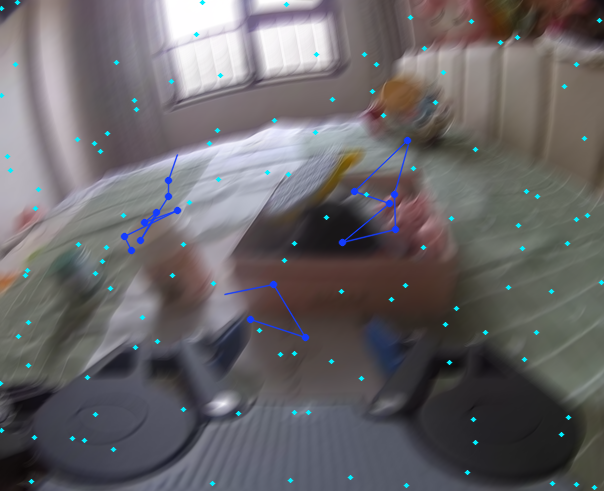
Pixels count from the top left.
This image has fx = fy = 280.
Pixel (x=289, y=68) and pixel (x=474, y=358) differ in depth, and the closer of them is pixel (x=474, y=358).
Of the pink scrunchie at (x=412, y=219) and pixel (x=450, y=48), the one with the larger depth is pixel (x=450, y=48).
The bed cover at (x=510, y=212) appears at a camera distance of 35cm.
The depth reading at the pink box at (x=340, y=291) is 24cm.
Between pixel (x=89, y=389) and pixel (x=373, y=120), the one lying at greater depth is pixel (x=373, y=120).
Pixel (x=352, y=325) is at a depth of 24cm.
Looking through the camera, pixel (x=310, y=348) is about 23cm away.
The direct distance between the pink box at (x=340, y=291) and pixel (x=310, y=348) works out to 5cm.
